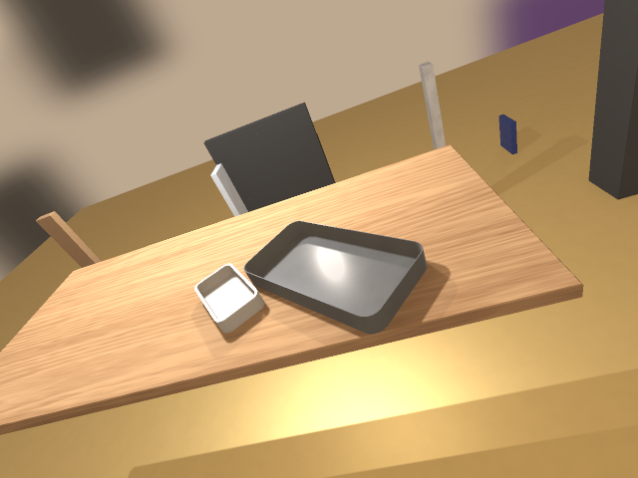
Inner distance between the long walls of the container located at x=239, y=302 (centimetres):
8.8
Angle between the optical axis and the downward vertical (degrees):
58
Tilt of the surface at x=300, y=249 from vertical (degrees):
90
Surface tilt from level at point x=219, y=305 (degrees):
0
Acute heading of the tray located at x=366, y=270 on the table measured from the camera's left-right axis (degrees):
41
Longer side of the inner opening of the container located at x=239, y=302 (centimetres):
16.8
